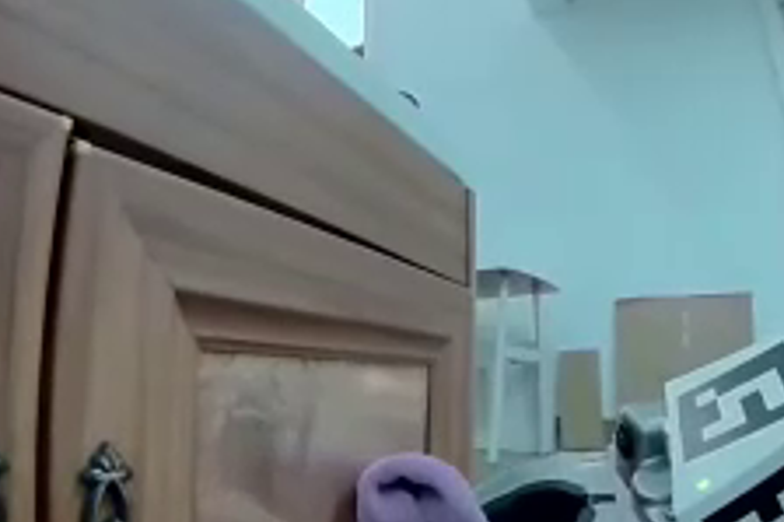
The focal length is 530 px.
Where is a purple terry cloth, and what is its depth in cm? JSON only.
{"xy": [418, 502], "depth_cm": 22.5}
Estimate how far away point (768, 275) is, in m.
2.057
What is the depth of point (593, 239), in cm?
252.9
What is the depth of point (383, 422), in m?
0.268
